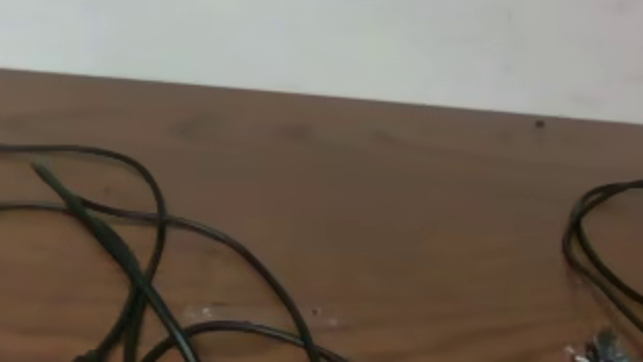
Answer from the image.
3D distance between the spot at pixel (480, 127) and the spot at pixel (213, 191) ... 11.1 inches.
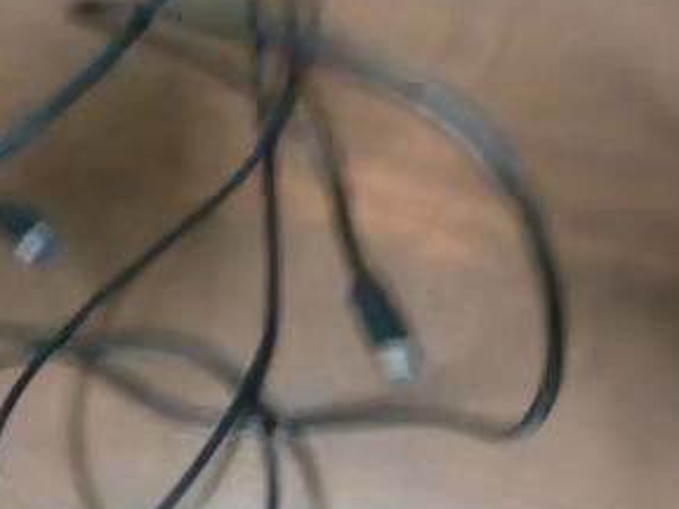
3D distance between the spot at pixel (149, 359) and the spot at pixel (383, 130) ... 5.6 inches.
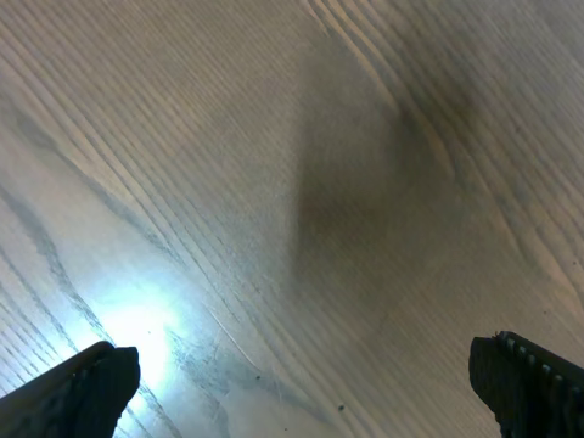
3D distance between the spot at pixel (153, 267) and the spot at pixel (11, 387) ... 4.5 inches.
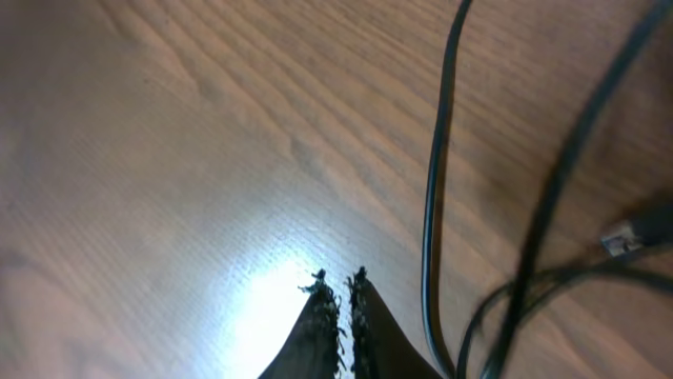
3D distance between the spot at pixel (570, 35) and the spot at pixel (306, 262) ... 7.4 inches.
